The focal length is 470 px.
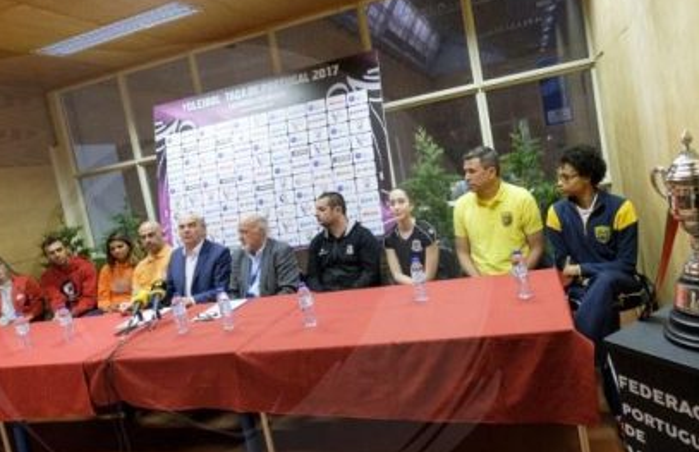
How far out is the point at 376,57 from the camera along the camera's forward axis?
3731 mm

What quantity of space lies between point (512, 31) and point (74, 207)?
15.3ft

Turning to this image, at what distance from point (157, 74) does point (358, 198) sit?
2.40 meters

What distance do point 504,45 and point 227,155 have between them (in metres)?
2.52

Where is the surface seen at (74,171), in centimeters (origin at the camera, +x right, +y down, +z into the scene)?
(-286, -59, 525)

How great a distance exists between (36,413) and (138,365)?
614 millimetres

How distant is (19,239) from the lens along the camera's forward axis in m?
4.35

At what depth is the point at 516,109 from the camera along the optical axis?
12.0 ft

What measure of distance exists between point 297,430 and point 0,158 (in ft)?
12.2

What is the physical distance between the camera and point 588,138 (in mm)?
3535

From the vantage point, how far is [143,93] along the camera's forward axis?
4764 mm

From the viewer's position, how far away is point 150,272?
3528 millimetres

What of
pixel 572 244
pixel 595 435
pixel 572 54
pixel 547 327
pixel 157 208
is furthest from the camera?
pixel 157 208

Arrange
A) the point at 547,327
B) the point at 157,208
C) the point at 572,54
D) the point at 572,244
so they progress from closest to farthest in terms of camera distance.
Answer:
the point at 547,327, the point at 572,244, the point at 572,54, the point at 157,208

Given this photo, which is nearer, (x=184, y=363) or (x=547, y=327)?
(x=547, y=327)

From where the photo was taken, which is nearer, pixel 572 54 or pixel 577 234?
pixel 577 234

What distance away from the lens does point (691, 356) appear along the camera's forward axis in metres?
0.83

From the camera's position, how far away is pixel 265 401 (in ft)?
6.07

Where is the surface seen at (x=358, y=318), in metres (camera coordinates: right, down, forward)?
(0.04, 0.37, 1.95)

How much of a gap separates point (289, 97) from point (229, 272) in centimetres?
162

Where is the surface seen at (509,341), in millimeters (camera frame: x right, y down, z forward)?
(512, 366, 1484)

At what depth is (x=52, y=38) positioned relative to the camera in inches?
146

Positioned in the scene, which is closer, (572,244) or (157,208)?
(572,244)
